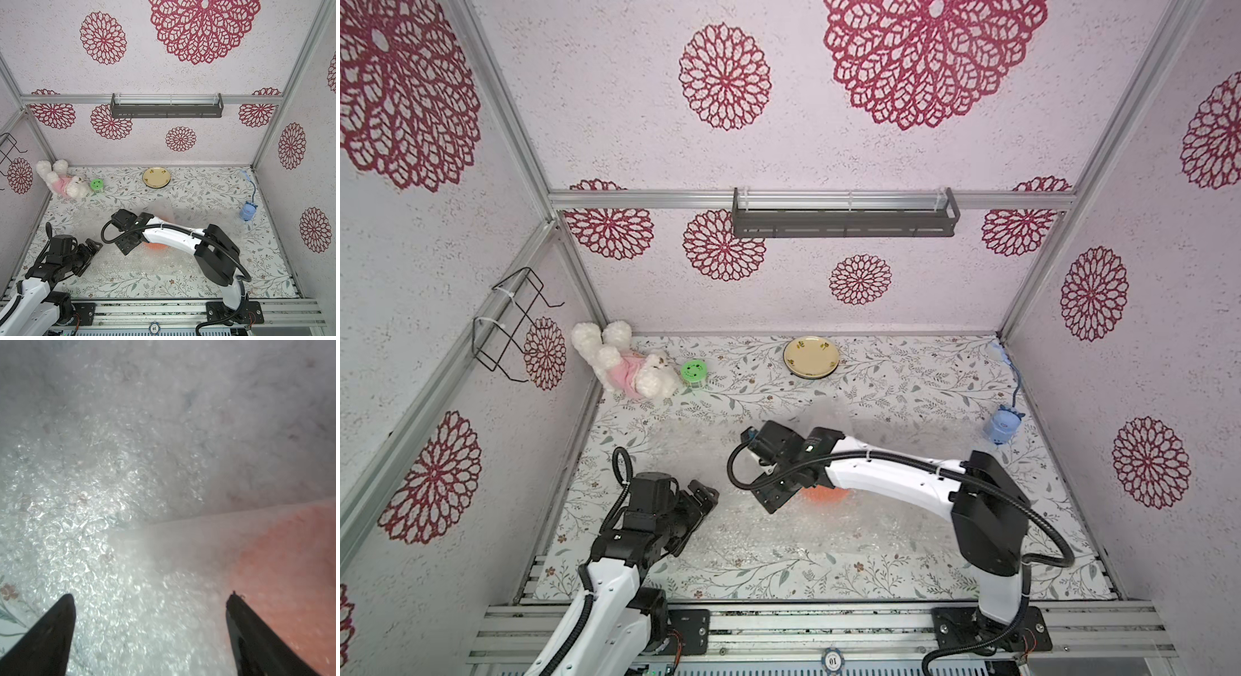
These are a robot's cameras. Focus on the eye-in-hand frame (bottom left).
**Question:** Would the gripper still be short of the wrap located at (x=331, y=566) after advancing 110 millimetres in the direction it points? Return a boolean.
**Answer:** False

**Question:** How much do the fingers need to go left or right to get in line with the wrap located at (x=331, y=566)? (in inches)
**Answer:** right 6.0

